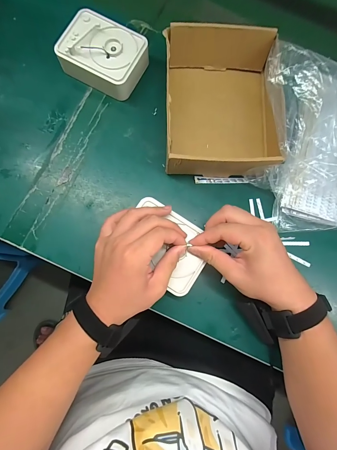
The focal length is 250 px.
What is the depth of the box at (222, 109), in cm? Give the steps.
Endpoints: (223, 24), (223, 176)
Actual size ≈ 24.3 cm
Apparent size = 176 − 24 = 152 px
Depth = focal length × actual size ÷ apparent size = 250 × 24.3 ÷ 152 = 40.0 cm
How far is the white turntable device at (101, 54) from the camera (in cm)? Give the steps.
Endpoints: (62, 32), (143, 74)
Actual size ≈ 15.1 cm
Apparent size = √((143 − 62)² + (74 − 32)²) = 91 px
Depth = focal length × actual size ÷ apparent size = 250 × 15.1 ÷ 91 = 41.5 cm
